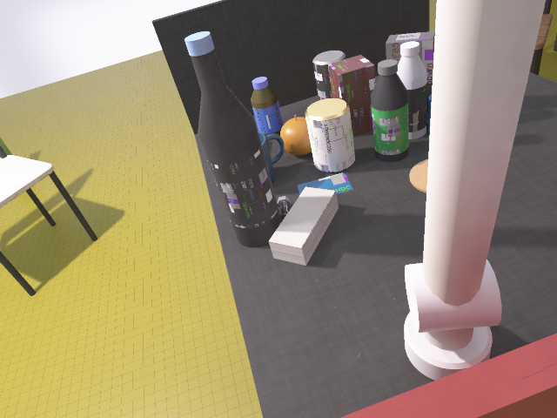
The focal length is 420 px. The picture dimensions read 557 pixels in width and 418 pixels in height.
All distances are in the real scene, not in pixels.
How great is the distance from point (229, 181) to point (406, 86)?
0.36 m

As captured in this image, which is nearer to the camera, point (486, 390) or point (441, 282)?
point (486, 390)

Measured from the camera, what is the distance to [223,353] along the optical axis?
1.48 metres

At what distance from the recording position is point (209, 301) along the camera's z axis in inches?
66.33

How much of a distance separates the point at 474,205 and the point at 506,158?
3.6 cm

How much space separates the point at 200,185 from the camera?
236.8 cm

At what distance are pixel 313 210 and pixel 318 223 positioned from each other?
0.080 ft

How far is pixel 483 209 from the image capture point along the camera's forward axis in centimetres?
27.7

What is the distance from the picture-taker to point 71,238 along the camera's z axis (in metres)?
2.23

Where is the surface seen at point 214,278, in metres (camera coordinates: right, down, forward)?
(-0.273, 0.295, 1.781)

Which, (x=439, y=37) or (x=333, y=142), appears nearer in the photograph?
(x=439, y=37)

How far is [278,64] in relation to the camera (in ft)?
3.72

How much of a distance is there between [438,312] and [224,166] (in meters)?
0.31

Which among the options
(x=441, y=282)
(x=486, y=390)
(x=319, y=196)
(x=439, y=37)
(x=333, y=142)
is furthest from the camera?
(x=333, y=142)

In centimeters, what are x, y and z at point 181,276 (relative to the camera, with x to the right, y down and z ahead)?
(-42.5, 29.6, 183.2)

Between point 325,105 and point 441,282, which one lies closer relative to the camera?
point 441,282

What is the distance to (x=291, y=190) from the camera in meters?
0.72

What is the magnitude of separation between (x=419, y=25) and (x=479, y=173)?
42.58 inches

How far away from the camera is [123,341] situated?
63.74 inches

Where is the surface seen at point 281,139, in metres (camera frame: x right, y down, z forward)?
(0.005, -0.125, 0.754)

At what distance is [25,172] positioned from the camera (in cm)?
189.7

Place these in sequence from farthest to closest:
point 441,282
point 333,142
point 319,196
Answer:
point 333,142, point 319,196, point 441,282

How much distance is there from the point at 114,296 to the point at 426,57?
1.60 metres
